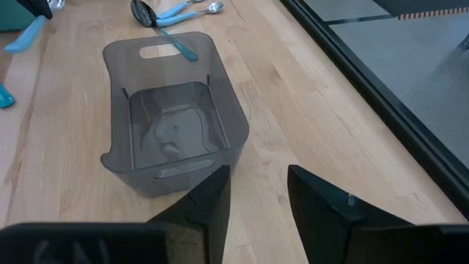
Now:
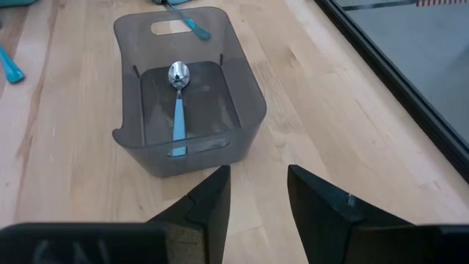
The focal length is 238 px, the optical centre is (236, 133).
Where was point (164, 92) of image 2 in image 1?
[153, 112]
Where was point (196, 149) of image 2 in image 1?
[183, 170]
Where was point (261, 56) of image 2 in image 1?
[247, 75]
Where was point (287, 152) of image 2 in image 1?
[273, 168]
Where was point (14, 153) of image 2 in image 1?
[2, 179]
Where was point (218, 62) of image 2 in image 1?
[205, 82]
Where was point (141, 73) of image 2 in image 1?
[130, 95]
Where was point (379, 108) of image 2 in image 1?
[360, 123]
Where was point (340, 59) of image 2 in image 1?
[322, 76]
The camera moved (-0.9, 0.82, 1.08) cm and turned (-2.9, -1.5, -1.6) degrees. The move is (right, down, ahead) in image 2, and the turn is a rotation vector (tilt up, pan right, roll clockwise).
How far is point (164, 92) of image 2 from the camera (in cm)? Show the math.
Match in image 1: (153, 112)
Lens distortion: small
Without the rotation = (153, 112) rotated by (2.9, 1.5, 1.6) degrees = (160, 98)
Disparity in y = 98 - 92 = 6 px, too small to triangulate
Estimated depth ≈ 32.9 cm
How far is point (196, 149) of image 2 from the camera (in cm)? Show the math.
Match in image 1: (183, 170)
Lens distortion: small
Without the rotation = (183, 170) rotated by (2.9, 1.5, 1.6) degrees = (189, 156)
Disparity in x = 189 - 196 = -7 px, too small to triangulate
Estimated depth ≈ 21.9 cm
